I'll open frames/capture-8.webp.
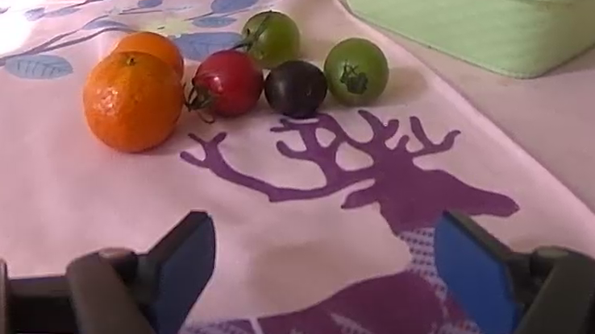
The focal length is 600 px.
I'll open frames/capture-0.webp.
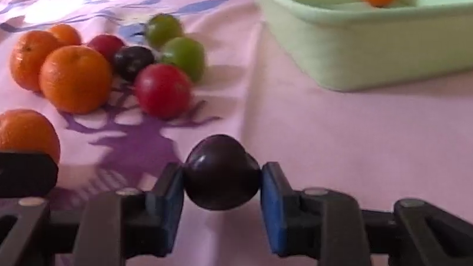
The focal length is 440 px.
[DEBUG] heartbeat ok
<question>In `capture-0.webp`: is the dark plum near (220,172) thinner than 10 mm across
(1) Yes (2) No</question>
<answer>(2)</answer>
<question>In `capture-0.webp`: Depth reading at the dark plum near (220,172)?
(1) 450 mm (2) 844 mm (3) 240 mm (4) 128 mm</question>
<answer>(4)</answer>
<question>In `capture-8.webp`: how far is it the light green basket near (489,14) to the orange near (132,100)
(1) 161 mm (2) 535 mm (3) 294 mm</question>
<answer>(1)</answer>
